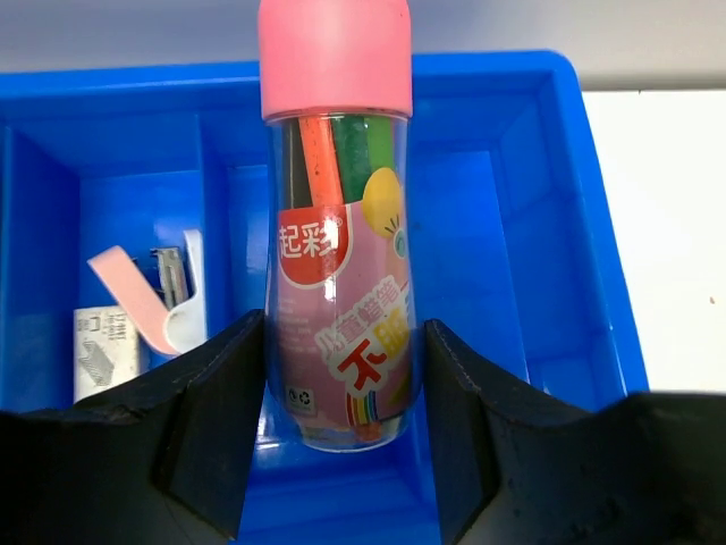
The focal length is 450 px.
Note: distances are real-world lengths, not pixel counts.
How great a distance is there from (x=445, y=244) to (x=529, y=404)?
0.19 meters

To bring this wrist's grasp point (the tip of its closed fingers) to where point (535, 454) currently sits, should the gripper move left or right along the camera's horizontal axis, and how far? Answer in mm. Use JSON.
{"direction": "right", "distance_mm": 26}

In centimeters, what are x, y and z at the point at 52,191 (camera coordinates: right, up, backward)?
(-15.6, 4.3, -22.1)

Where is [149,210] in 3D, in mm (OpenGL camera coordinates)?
(-120, 37, -249)

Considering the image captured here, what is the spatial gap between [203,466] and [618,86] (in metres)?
0.34

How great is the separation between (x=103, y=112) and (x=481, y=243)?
0.20 meters

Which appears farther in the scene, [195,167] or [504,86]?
[195,167]

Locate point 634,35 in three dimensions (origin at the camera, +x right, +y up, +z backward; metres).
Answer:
(0.158, 0.140, -0.255)

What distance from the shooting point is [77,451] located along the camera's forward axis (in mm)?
51

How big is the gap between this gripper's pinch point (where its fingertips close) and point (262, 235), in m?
0.12

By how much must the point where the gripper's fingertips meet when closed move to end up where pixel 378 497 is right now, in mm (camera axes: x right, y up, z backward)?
(13, -84, -53)

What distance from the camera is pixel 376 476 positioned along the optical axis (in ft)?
0.74

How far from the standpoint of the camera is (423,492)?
0.622 feet

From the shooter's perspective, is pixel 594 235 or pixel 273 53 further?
pixel 594 235

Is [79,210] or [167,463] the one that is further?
[79,210]

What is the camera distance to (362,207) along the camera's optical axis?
0.385 feet

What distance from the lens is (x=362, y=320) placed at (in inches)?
4.73

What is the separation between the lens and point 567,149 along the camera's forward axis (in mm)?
194

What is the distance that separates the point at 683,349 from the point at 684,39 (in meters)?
0.18

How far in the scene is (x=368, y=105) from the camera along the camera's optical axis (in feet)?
0.37

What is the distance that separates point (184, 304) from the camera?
212mm

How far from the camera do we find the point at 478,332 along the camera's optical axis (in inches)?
9.97

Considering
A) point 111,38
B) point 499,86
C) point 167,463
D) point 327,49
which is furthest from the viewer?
point 111,38

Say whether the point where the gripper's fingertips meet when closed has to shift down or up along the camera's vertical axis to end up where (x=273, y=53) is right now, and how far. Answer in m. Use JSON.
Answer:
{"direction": "up", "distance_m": 0.073}

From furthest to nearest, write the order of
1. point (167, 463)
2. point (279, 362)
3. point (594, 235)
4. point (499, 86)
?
point (499, 86), point (594, 235), point (279, 362), point (167, 463)

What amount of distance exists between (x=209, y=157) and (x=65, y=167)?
0.272ft

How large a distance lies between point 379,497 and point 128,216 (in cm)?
19.8
